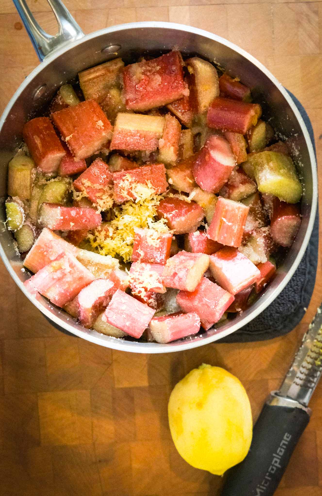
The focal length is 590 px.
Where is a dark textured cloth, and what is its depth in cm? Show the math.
Location: (291, 291)
Edge pixels: (273, 337), (305, 111)
Size in the image = sqrt((305 - 273)^2 + (337 - 111)^2) = 228 px
Real size: about 17.9 cm
Depth = focal length * real size / size in the image = 590 * 17.9 / 228 = 46.3 cm
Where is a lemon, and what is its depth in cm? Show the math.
Location: (210, 419)
Edge pixels: (202, 364), (218, 474)
Size in the image = sqrt((218 - 202)^2 + (474 - 364)^2) = 111 px
Real size: about 8.4 cm
Depth = focal length * real size / size in the image = 590 * 8.4 / 111 = 44.6 cm
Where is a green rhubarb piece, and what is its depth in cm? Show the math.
Location: (276, 175)
Edge pixels: (255, 153), (299, 200)
Size in the image = sqrt((299 - 255)^2 + (200 - 153)^2) = 64 px
Real size: about 4.5 cm
Depth = focal length * real size / size in the image = 590 * 4.5 / 64 = 41.5 cm
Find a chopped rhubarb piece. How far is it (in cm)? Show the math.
Location: (61, 279)
Edge pixels: (36, 289), (87, 270)
Size in the image = sqrt((87 - 36)^2 + (289 - 270)^2) = 54 px
Real size: about 3.7 cm
Depth = focal length * real size / size in the image = 590 * 3.7 / 54 = 40.4 cm
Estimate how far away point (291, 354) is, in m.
0.479
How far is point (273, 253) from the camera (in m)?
0.436
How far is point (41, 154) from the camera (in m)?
0.414
